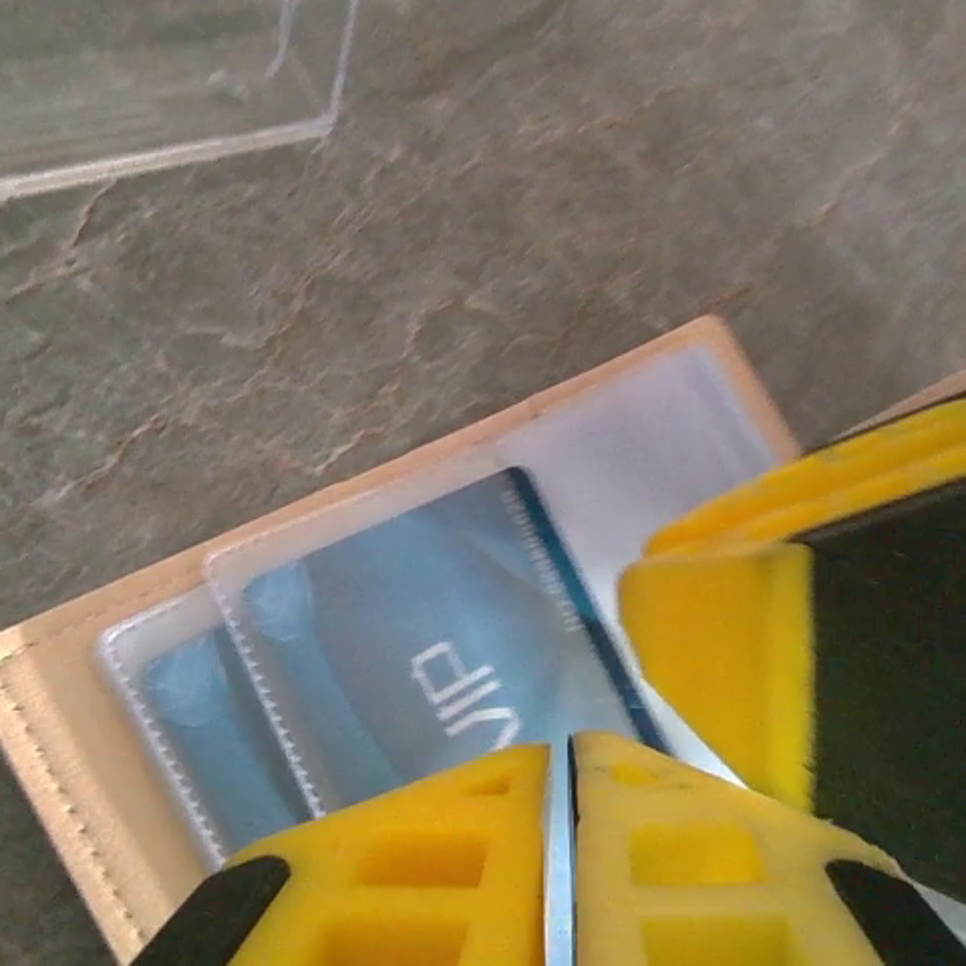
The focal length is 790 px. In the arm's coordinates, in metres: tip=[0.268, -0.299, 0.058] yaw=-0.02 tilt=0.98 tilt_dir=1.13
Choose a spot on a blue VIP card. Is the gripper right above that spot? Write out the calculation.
Blue VIP card: pixel (435, 638)
Going straight down, the gripper lands at: (424, 792)
Error right in the picture ~ 0.000 m
Error up in the picture ~ 0.025 m
Picture right, in the arm's axes = (cos(yaw), sin(yaw)) = (cos(-0.02), sin(-0.02)) = (1.000, -0.020)
Picture up, in the arm's axes = (-sin(yaw), cos(yaw)) = (0.020, 1.000)
Move = error right * picture right + error up * picture up = 0.000 * (1.000, -0.020) + 0.025 * (0.020, 1.000) = (0.001, 0.025) m
Target = tip + move = (0.268, -0.299) + (0.001, 0.025) = (0.269, -0.274) m
Length of the move = sqrt(0.001**2 + 0.025**2) = 0.025 m
Lined up (within 0.02 m)? 0.025 >= 0.02, so no
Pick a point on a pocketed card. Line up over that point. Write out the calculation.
Pocketed card: pixel (178, 673)
Going straight down, the gripper lands at: (424, 792)
Error right in the picture ~ -0.039 m
Error up in the picture ~ 0.016 m
Picture right, in the arm's axes = (cos(yaw), sin(yaw)) = (cos(-0.02), sin(-0.02)) = (1.000, -0.020)
Picture up, in the arm's axes = (-sin(yaw), cos(yaw)) = (0.020, 1.000)
Move = error right * picture right + error up * picture up = -0.039 * (1.000, -0.020) + 0.016 * (0.020, 1.000) = (-0.039, 0.017) m
Target = tip + move = (0.268, -0.299) + (-0.039, 0.017) = (0.229, -0.282) m
Length of the move = sqrt((-0.039)**2 + 0.017**2) = 0.043 m
Already lined up (within 0.02 m)? 0.043 >= 0.02, so no
